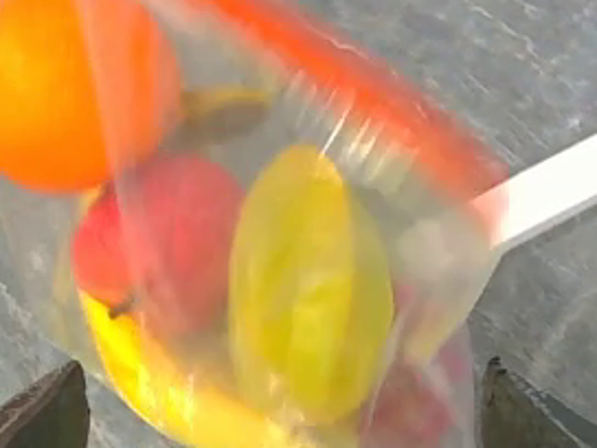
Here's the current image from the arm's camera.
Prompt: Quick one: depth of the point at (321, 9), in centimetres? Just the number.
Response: 54.5

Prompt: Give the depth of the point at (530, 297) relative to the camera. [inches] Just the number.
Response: 17.4

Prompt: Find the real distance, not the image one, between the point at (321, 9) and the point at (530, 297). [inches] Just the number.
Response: 8.9

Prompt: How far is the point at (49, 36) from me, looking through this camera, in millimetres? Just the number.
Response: 267

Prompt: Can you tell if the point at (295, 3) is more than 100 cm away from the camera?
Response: nope

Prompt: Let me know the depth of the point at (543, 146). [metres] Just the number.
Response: 0.488

